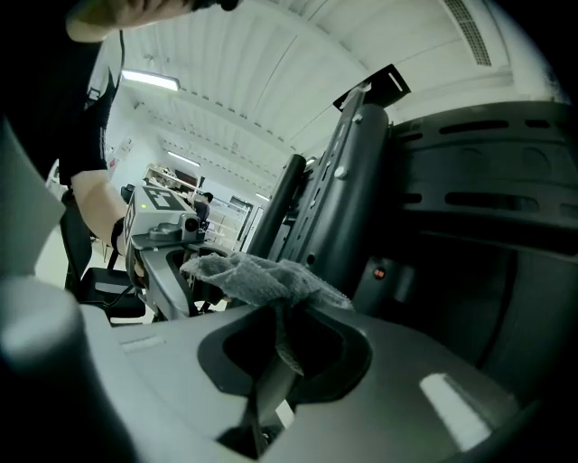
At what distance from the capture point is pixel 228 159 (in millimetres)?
3208

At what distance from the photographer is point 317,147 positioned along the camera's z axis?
2.049 meters

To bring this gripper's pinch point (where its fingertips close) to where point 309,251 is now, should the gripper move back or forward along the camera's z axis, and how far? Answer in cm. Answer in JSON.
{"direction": "forward", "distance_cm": 7.7}

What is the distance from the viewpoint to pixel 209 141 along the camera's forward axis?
2.840m

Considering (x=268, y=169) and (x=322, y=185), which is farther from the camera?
(x=268, y=169)

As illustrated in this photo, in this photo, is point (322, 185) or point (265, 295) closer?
point (265, 295)

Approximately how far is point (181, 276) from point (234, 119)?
103.61 inches

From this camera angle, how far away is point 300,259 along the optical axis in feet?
0.644

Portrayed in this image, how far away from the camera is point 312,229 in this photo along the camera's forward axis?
0.678 feet

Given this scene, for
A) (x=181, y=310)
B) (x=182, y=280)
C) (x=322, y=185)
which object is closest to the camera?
(x=181, y=310)

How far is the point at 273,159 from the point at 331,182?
3.097m

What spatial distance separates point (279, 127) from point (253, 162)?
5.440 feet

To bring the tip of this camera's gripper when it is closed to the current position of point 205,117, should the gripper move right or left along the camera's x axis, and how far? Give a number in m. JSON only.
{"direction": "left", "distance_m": 1.634}

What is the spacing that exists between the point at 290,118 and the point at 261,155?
4.691ft

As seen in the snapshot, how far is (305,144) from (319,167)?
222.7cm

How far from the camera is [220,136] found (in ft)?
8.216

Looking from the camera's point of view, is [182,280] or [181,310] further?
[182,280]

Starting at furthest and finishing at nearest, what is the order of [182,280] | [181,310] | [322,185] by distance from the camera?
[322,185]
[182,280]
[181,310]

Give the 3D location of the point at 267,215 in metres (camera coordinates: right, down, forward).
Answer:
(-0.050, -0.035, 0.308)

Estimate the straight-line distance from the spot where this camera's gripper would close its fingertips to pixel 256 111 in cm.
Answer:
245.8

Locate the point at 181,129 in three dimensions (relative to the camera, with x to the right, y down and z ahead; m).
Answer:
(-2.789, -2.606, 2.471)

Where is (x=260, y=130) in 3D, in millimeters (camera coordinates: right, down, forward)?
(-493, -1707, 1994)

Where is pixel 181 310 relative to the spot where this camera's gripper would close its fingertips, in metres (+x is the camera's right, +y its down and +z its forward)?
(-0.066, 0.001, -0.035)

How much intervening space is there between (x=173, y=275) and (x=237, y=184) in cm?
529.1

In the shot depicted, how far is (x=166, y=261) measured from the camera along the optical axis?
4.05 inches

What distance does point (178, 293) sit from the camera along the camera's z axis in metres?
0.079

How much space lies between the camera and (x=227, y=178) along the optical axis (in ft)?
14.952
